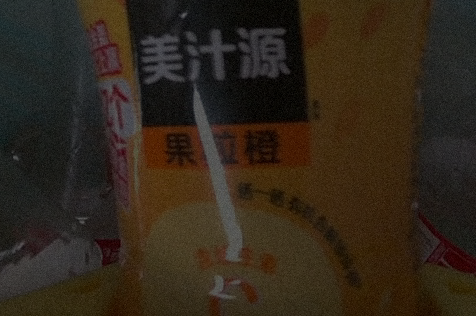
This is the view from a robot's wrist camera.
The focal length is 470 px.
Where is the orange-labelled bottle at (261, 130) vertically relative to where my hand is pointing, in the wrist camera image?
Up by 4.3 cm

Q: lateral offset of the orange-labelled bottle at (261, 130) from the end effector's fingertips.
Left by 0.2 cm

